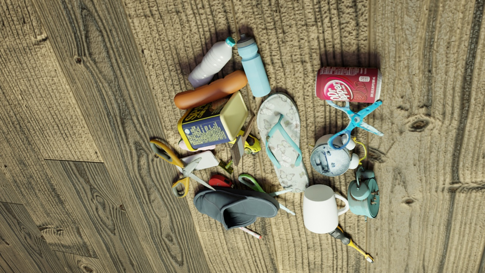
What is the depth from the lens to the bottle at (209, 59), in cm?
72.9
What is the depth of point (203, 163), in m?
0.905
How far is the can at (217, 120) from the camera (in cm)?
75.0
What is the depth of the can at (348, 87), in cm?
65.1
